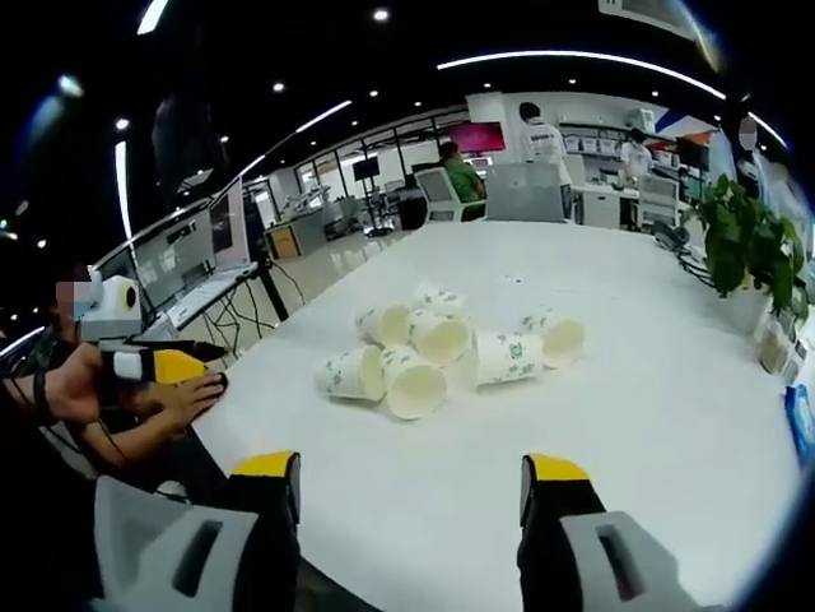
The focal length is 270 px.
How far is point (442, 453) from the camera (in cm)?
26.4
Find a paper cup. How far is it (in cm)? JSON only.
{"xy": [414, 383], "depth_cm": 29.3}
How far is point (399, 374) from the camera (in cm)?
28.7
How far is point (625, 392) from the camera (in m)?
0.25
